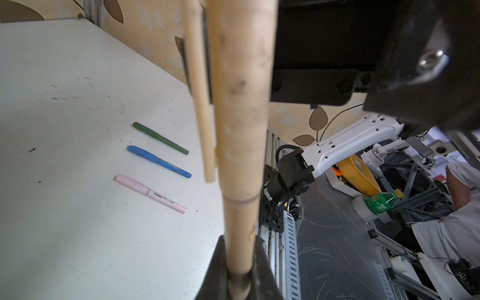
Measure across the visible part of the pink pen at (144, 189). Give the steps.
Actual span ≈ 13.8 cm
Edge pixels: (116, 176), (186, 210)
Span in pixels = √((186 − 116)² + (210 − 176)²) = 78 px
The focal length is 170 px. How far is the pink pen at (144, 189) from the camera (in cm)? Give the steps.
Depth = focal length × actual span ÷ span in pixels = 170 × 13.8 ÷ 78 = 30.1 cm
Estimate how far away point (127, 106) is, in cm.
41.8
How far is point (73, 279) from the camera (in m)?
0.212
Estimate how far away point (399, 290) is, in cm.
53.3
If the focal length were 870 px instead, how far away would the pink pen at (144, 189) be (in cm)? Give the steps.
Depth = focal length × actual span ÷ span in pixels = 870 × 13.8 ÷ 78 = 153.9 cm
